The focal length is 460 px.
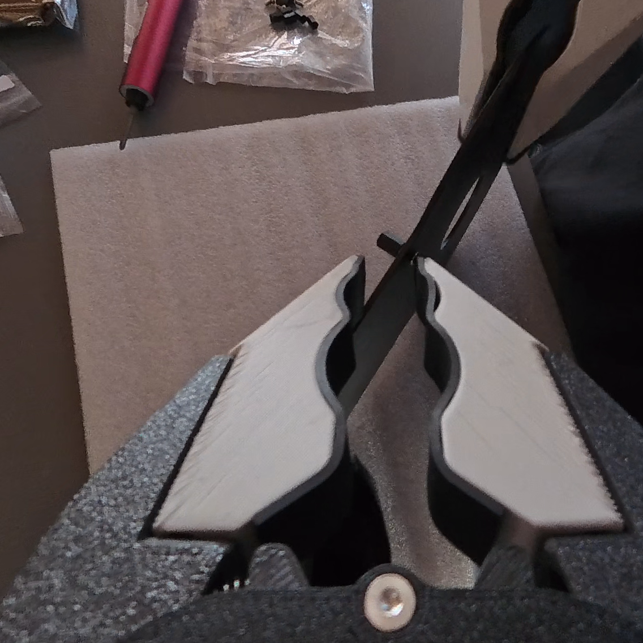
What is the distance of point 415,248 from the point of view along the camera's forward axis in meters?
0.14

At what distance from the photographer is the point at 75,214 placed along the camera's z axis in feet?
0.96

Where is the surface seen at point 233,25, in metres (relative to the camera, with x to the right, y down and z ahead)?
(-0.057, -0.209, 0.328)

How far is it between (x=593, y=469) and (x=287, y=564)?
0.154 feet

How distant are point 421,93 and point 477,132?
0.20 metres

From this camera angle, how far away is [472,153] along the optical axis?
14.4cm

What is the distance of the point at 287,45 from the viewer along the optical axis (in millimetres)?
320

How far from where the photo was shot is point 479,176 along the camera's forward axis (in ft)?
0.52

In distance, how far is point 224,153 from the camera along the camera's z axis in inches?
11.91

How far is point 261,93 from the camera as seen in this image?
31.5 cm

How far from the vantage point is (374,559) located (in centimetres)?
24.0

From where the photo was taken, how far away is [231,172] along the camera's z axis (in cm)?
29.9

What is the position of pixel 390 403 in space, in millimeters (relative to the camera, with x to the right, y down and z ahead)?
(43, 46, 261)

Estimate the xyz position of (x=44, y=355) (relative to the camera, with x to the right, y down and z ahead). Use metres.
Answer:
(-0.142, 0.017, 0.274)
